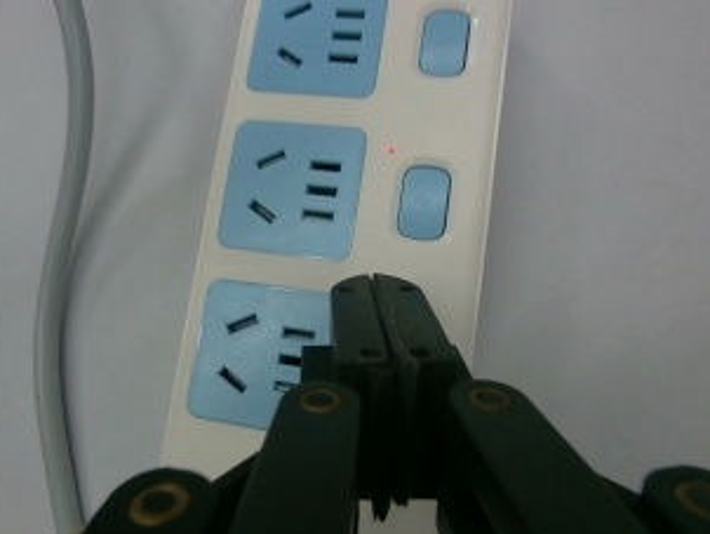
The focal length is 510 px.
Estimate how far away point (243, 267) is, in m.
0.127
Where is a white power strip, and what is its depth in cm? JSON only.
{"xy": [351, 184], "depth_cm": 12.6}
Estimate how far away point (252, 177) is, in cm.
13.0
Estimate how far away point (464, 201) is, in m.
0.122
